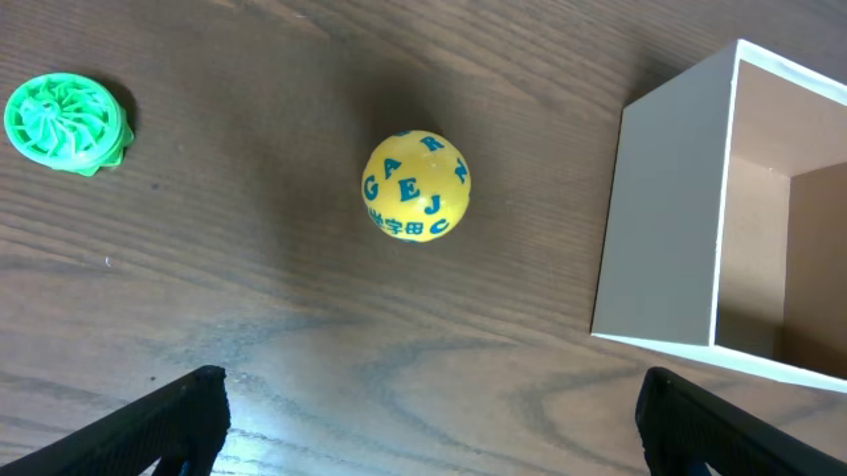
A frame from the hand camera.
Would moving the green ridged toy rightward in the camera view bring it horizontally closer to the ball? Yes.
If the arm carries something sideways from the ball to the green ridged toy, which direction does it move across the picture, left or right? Left.
